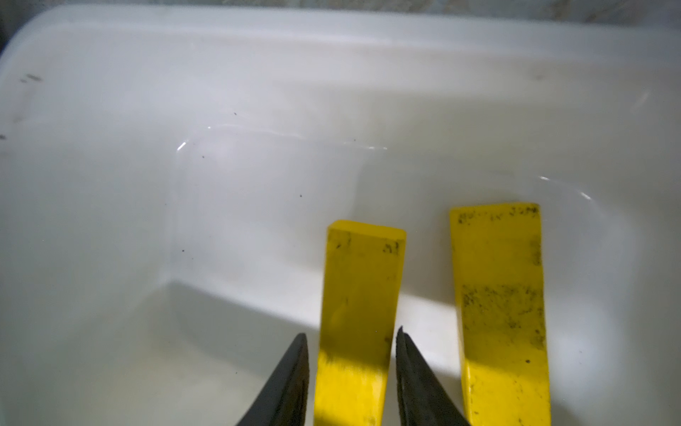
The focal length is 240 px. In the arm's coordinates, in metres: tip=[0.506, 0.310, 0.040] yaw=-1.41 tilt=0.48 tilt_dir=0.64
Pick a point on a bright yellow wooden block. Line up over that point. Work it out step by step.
Bright yellow wooden block: at (495, 233)
Where the gripper would land: (347, 347)
Offset right in the picture ≈ 0.055 m
Offset up in the picture ≈ 0.044 m
Picture right, in the arm's axes = (cos(yaw), sin(yaw)) = (cos(-1.41), sin(-1.41)) = (0.160, -0.987)
Picture up, in the arm's axes = (-sin(yaw), cos(yaw)) = (0.987, 0.160)
Move = offset right · picture right + offset up · picture up = 0.055 · (0.160, -0.987) + 0.044 · (0.987, 0.160) = (0.052, -0.047) m
Goal = tip + move = (0.506, 0.310) + (0.052, -0.047) = (0.558, 0.263) m
Distance to move = √(0.052² + (-0.047)²) = 0.070 m
Lined up to begin with (within 0.02 m)? 0.070 ≥ 0.02, so no
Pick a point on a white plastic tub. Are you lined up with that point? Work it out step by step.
White plastic tub: at (199, 132)
Where the gripper would land: (347, 347)
Offset right in the picture ≈ -0.089 m
Offset up in the picture ≈ 0.089 m
Picture right, in the arm's axes = (cos(yaw), sin(yaw)) = (cos(-1.41), sin(-1.41)) = (0.160, -0.987)
Picture up, in the arm's axes = (-sin(yaw), cos(yaw)) = (0.987, 0.160)
Move = offset right · picture right + offset up · picture up = -0.089 · (0.160, -0.987) + 0.089 · (0.987, 0.160) = (0.074, 0.102) m
Goal = tip + move = (0.506, 0.310) + (0.074, 0.102) = (0.580, 0.412) m
Distance to move = √(0.074² + 0.102²) = 0.126 m
Lined up (within 0.02 m)? 0.126 ≥ 0.02, so no
